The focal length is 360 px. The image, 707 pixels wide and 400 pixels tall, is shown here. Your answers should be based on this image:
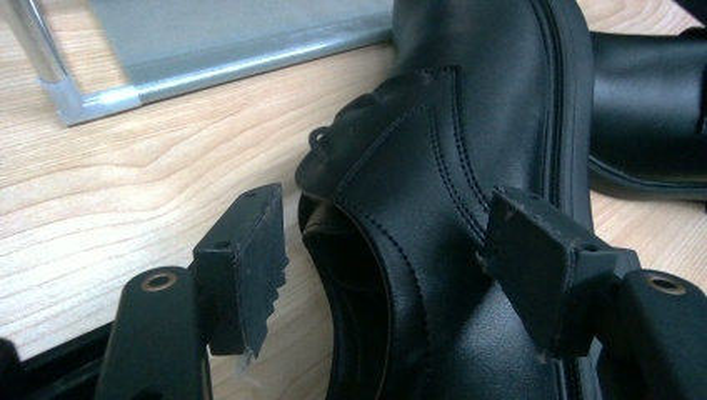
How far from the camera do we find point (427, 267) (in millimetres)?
99

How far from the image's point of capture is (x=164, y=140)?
187 millimetres

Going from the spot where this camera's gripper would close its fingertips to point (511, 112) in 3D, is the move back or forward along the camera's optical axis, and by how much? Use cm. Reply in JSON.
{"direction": "forward", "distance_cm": 2.3}

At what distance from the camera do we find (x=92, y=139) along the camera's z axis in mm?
178

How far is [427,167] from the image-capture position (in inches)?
4.60

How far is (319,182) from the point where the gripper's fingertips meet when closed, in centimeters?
2.8

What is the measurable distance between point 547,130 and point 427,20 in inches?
3.40

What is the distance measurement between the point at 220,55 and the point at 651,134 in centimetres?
26.8

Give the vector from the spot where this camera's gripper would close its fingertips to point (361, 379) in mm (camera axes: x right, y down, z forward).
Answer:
(-7, 61, 24)

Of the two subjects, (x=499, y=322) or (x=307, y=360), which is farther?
(x=307, y=360)

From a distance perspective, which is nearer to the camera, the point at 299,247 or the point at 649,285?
the point at 649,285

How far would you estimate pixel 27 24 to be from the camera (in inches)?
5.48

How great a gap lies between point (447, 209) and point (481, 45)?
3.51 inches

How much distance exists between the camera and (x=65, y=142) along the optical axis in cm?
17.4

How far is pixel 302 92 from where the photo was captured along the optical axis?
0.225 metres

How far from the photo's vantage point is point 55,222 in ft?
0.514

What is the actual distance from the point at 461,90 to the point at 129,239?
15.5 centimetres

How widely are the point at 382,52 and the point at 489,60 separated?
4.82 inches

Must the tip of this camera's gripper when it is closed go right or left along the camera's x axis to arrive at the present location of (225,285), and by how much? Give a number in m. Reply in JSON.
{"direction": "left", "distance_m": 0.034}

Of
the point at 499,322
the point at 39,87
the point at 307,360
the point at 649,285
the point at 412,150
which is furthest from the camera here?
the point at 39,87

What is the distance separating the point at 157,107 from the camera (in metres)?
0.195

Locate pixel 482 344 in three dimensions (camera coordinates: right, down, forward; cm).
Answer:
(3.5, 3.9, 9.7)

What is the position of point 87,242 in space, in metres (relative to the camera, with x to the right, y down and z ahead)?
(-0.116, 0.018, 0.156)

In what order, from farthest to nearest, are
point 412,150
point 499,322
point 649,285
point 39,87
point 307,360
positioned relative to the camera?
point 39,87
point 307,360
point 412,150
point 499,322
point 649,285

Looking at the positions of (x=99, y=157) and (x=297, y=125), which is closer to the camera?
(x=99, y=157)

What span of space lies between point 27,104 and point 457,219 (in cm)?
21.2

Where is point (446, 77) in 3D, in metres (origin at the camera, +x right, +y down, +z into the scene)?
(0.036, -0.048, 0.142)
